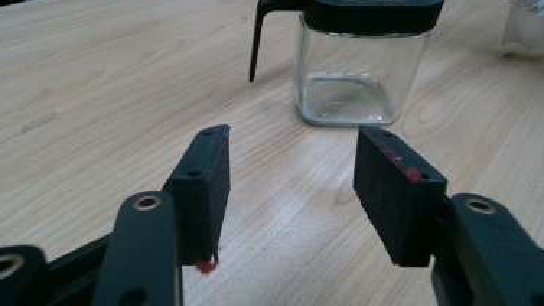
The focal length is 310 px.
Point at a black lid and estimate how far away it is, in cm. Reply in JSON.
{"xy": [375, 12], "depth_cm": 15.6}
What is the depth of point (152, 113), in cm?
22.3
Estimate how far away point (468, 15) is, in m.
0.363
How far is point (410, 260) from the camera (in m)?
0.076
